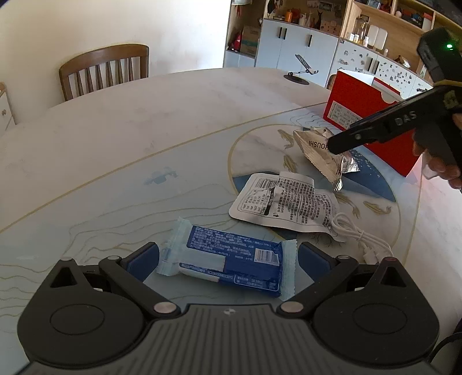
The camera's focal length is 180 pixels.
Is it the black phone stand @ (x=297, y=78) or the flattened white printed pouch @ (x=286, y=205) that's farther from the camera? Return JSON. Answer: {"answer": "black phone stand"}
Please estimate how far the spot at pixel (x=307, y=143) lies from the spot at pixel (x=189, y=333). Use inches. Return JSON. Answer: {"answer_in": 8.5}
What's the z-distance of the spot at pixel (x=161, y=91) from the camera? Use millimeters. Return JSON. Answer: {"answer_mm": 298}
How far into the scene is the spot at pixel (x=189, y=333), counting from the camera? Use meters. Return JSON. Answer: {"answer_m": 0.042}
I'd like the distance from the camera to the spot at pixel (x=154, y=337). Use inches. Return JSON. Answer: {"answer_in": 1.5}
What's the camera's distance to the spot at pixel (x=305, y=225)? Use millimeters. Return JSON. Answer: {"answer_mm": 149}
